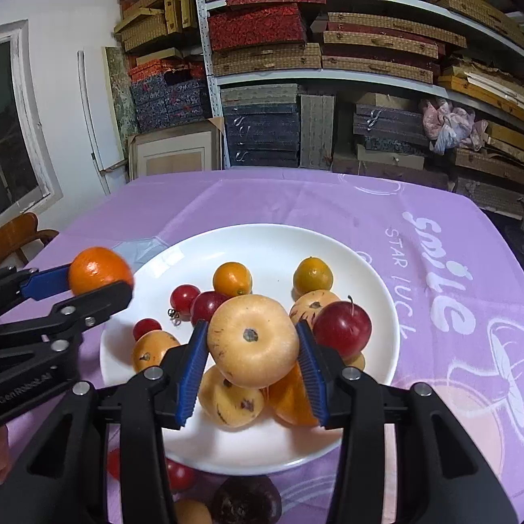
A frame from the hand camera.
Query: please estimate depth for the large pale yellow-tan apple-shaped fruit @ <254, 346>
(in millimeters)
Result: 103 millimeters.
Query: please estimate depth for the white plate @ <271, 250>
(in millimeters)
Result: 287 millimeters.
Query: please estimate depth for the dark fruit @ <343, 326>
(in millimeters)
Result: 141 millimeters.
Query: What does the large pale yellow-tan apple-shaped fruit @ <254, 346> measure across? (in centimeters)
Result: 3.9 centimeters.
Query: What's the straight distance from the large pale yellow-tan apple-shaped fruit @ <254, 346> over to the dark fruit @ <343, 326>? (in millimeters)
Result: 67 millimeters.
